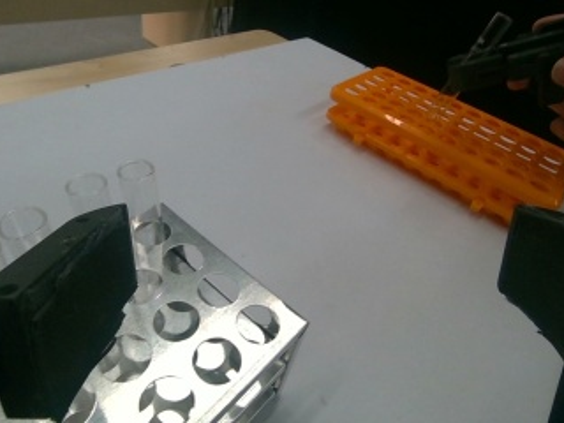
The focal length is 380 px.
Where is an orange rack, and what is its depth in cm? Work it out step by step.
Location: (492, 163)
Opposite edges: (332, 93), (562, 200)
Size in the image = sqrt((562 - 332)^2 + (200 - 93)^2) = 254 px
Actual size: about 23.6 cm
Distance from the camera = focal length * actual size / size in the image = 380 * 23.6 / 254 = 35.3 cm
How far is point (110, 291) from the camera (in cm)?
7.9
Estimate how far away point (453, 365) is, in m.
0.244
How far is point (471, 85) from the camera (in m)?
0.327
